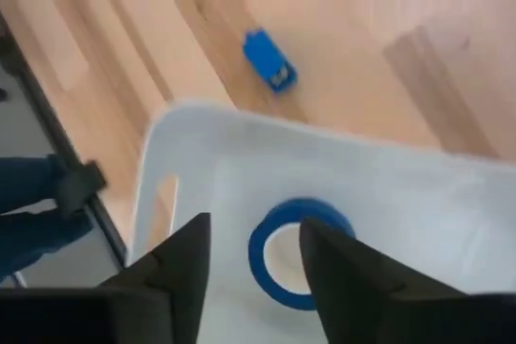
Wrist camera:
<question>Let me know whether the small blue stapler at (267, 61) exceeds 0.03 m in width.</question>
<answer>no</answer>
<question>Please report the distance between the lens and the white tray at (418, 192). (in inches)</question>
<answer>7.0 in</answer>
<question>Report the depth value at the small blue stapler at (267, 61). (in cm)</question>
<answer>17.8 cm</answer>
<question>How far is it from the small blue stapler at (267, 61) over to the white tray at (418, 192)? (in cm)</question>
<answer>11.5 cm</answer>
